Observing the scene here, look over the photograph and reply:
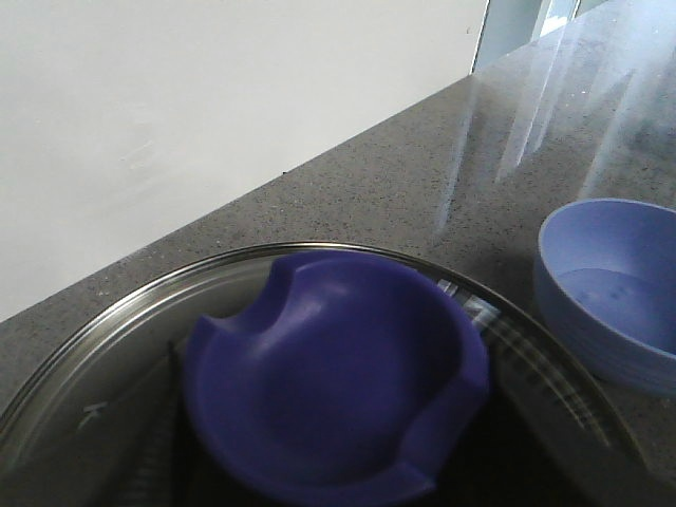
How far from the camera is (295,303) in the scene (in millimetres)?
124

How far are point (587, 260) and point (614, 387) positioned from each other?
0.10m

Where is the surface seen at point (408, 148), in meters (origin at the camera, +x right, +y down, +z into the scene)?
(0.072, -0.088, 0.542)

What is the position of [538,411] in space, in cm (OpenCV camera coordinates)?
(3.8, 3.4, 10.0)

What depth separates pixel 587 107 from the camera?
0.65 meters

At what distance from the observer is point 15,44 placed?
0.892 ft

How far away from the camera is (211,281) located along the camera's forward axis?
7.47 inches

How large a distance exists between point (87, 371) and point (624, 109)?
2.242 ft

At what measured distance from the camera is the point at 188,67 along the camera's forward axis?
358 mm

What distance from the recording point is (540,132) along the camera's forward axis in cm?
59.1

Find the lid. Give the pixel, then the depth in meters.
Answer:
(107, 350), 0.168 meters

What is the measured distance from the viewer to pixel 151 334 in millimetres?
177

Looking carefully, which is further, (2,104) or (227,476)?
(2,104)

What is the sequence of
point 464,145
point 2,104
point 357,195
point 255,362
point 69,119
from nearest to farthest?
point 255,362
point 2,104
point 69,119
point 357,195
point 464,145

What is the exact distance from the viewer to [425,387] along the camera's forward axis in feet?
0.36

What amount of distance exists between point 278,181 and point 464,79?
33.6cm

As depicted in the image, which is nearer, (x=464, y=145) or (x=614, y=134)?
(x=464, y=145)

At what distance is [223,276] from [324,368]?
0.09 meters
